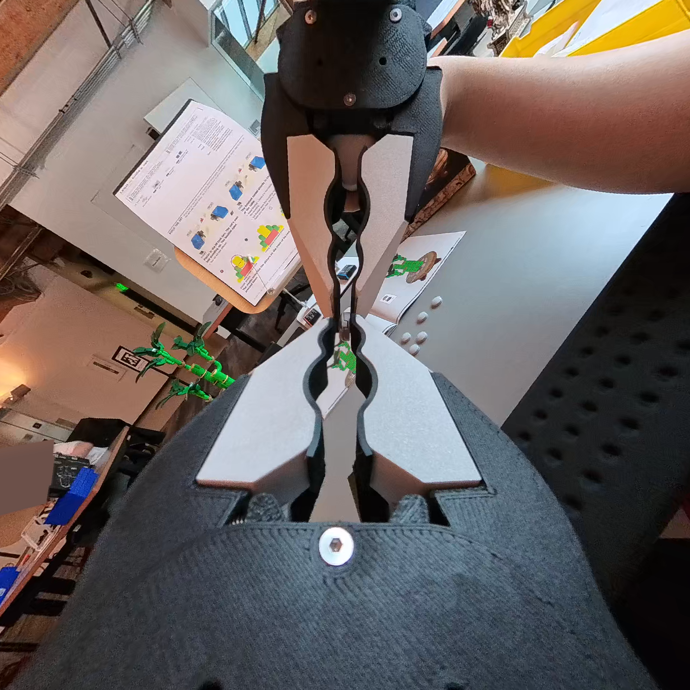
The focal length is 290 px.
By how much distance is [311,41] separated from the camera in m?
0.141

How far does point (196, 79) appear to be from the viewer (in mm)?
3701

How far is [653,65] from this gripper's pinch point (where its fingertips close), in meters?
0.262

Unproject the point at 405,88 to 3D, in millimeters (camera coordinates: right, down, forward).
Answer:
(29, -124, 140)

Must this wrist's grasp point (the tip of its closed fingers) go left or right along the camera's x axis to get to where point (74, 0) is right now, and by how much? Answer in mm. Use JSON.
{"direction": "left", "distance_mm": 2589}

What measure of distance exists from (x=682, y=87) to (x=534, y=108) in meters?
0.082

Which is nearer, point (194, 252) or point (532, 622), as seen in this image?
point (532, 622)

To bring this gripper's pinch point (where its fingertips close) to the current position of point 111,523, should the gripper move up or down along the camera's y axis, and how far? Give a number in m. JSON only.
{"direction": "down", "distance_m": 0.050}

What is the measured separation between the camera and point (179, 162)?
2.014ft

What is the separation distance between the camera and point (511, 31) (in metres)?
0.742

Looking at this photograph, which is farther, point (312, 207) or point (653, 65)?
point (653, 65)

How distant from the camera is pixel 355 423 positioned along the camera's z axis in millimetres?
415

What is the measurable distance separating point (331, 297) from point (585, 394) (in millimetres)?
209

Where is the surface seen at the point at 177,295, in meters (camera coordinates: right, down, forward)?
(-2.501, -0.732, 4.319)

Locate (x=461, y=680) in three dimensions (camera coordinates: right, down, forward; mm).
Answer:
(15, 43, 37)

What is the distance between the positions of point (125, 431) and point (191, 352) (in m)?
2.432

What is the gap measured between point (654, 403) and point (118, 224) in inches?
199.40

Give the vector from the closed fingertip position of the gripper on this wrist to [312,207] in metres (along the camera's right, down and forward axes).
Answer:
(-0.016, -0.057, -0.002)

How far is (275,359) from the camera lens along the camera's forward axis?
102mm

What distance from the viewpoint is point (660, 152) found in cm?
20.6

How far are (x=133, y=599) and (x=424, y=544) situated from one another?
0.154 ft

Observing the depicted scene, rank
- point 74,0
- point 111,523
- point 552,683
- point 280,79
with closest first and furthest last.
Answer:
point 552,683, point 111,523, point 280,79, point 74,0

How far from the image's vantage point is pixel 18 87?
3114 millimetres

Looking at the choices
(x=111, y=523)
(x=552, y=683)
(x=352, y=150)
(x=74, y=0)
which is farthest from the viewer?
(x=74, y=0)

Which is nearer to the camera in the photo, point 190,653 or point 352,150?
point 190,653

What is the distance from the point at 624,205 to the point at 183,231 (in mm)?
710

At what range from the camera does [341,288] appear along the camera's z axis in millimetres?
721
